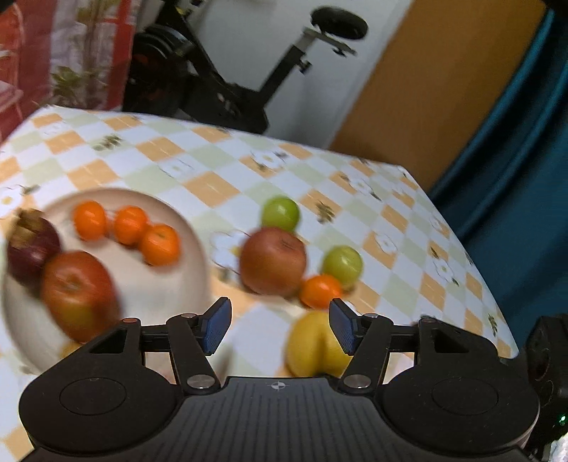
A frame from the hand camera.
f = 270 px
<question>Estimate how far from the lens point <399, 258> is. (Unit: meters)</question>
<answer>0.372 m</answer>
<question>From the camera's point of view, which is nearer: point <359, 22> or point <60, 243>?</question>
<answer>Point <60, 243></answer>
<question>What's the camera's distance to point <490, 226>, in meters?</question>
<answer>0.499 m</answer>
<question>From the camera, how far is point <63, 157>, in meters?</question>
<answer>0.258 m</answer>
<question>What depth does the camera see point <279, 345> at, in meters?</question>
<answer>0.223 m</answer>
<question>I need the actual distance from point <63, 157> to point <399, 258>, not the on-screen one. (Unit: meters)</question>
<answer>0.507 m</answer>
